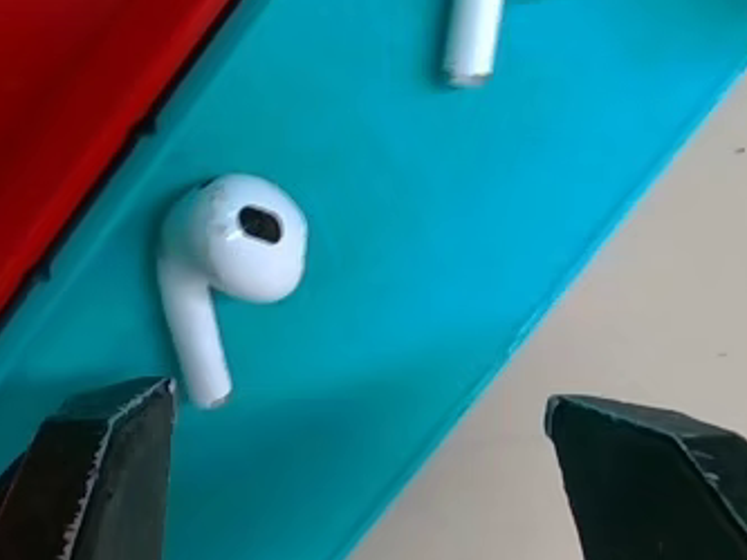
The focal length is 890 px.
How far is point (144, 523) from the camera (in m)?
0.087
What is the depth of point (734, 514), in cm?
7.0
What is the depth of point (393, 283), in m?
0.122
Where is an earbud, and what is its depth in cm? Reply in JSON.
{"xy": [236, 234], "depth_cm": 9.7}
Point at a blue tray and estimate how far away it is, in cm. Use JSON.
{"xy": [456, 204], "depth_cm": 12.2}
